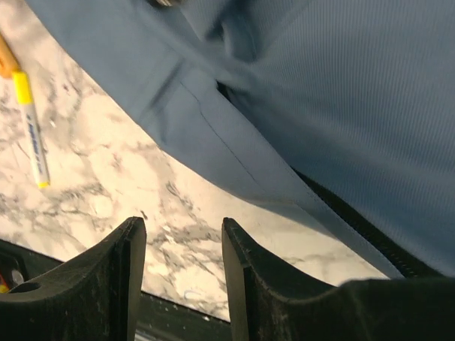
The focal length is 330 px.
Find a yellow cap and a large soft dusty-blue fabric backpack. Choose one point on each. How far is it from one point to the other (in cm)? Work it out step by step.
Yellow cap: at (20, 79), depth ≈ 31.6 cm
Large soft dusty-blue fabric backpack: at (328, 103), depth ≈ 15.7 cm
Offset in the image plane ≈ 24.3 cm
Depth offset = 31.6 - 15.7 = 15.9 cm
Total distance = √(offset in the image plane² + depth offset²) = √(24.3² + 15.9²) = 29.0 cm
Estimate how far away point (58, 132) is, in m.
0.33
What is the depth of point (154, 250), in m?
0.31
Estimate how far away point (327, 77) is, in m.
0.15
